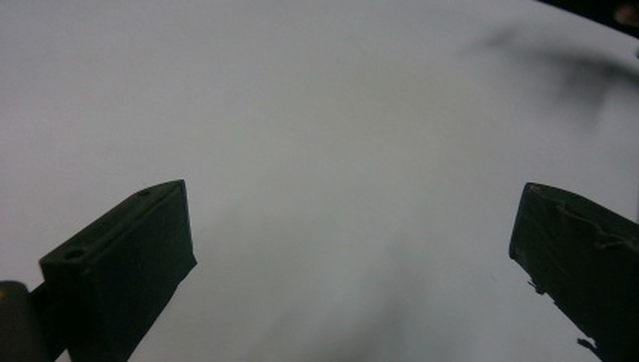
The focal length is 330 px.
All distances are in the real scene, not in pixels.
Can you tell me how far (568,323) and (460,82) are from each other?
0.683 ft

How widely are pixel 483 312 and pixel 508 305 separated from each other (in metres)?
0.015

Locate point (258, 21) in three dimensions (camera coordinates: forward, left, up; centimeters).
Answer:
(31.3, 5.9, 15.3)

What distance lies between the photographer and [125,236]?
6.5 centimetres

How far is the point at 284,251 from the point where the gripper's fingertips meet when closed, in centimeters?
6.0

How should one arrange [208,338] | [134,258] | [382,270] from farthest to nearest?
1. [382,270]
2. [208,338]
3. [134,258]

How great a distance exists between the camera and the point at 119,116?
7.97 inches

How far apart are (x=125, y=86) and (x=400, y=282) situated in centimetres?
21.6

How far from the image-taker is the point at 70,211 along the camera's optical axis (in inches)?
6.13

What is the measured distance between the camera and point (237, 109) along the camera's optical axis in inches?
8.80

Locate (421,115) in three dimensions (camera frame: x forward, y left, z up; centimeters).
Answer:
(25.1, -7.8, 5.1)

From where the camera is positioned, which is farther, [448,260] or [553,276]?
[448,260]

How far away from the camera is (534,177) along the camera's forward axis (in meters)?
0.223

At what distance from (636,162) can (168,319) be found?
1.101ft

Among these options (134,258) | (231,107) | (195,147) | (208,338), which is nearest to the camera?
(134,258)

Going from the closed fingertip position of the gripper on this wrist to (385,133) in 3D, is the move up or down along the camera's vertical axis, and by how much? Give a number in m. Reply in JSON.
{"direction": "up", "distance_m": 0.041}

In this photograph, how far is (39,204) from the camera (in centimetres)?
15.6

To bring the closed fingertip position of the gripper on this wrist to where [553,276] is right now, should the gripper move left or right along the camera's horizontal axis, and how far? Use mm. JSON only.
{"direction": "right", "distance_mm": 44}

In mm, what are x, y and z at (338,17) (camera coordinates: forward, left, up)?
(346, -20, 174)

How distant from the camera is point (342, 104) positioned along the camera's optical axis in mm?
245

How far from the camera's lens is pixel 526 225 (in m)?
0.083

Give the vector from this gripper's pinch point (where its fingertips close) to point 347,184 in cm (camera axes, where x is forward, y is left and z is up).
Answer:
(8.0, -0.7, 0.5)

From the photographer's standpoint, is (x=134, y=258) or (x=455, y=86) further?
(x=455, y=86)

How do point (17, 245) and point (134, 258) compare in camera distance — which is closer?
point (134, 258)

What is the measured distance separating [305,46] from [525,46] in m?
0.258

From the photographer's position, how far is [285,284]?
5.86 inches

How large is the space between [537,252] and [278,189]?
0.427 feet
